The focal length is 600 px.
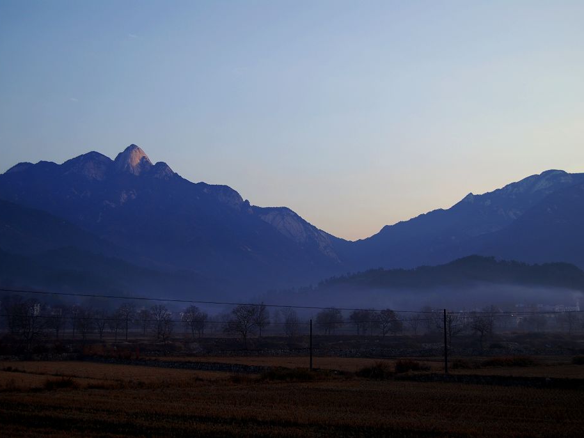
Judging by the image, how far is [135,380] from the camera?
49939mm

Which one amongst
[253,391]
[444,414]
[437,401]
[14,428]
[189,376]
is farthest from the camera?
[189,376]

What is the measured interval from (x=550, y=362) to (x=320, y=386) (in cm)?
3893

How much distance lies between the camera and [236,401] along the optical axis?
1398 inches

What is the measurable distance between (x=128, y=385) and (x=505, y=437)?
30667mm

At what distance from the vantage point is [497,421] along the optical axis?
28.5 m

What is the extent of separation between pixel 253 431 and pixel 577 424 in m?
14.7

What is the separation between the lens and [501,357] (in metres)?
73.4

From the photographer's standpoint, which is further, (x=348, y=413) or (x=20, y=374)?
(x=20, y=374)

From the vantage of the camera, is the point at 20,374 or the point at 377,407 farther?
the point at 20,374

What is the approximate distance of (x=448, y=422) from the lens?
1082 inches

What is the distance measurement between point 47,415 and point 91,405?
4.59m

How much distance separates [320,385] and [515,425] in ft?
75.7

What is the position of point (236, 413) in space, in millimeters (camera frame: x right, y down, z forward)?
(-2754, 9621, 29527)

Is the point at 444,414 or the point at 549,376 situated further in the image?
the point at 549,376

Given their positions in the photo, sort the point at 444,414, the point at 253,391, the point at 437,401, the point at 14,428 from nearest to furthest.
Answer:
the point at 14,428 → the point at 444,414 → the point at 437,401 → the point at 253,391

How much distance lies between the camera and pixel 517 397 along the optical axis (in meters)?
38.7

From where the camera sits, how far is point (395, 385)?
48.4 meters

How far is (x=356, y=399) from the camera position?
37.4 m

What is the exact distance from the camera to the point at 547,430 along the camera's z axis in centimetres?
2540

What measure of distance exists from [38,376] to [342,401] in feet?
105

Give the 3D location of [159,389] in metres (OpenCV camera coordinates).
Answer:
(-9.45, 12.19, 42.56)

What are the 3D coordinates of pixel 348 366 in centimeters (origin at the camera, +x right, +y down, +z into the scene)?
(672, 1739, 7061)
